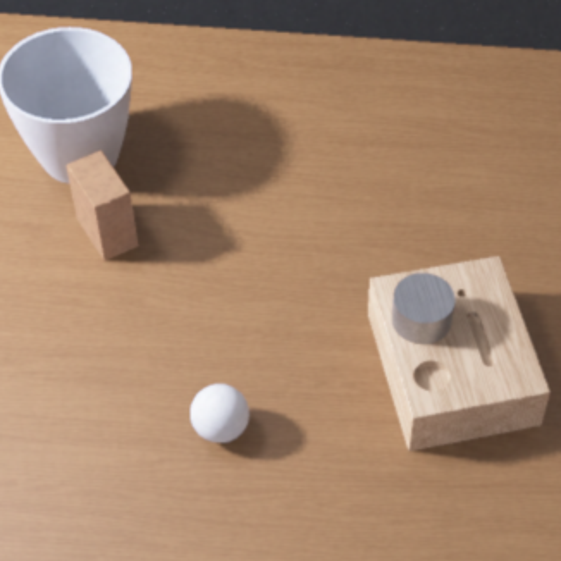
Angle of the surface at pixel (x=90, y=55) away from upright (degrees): 9
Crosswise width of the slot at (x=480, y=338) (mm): 9
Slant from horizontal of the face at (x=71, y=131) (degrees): 84
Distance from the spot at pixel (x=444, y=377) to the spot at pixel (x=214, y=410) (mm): 159
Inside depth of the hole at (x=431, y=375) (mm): 8
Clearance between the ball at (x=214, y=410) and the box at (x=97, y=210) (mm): 152
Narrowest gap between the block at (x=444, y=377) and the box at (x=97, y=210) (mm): 183
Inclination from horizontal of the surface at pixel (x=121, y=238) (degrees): 90
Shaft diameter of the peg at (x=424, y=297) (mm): 43
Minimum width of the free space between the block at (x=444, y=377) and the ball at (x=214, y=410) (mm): 103
